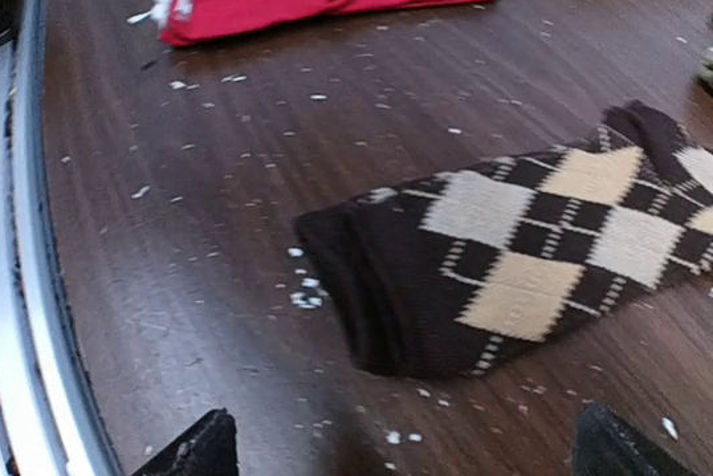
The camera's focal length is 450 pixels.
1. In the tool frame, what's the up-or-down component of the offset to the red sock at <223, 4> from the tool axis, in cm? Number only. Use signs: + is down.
-9.9
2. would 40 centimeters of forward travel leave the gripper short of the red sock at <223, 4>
No
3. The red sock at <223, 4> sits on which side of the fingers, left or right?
left
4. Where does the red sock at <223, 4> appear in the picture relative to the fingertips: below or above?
Above
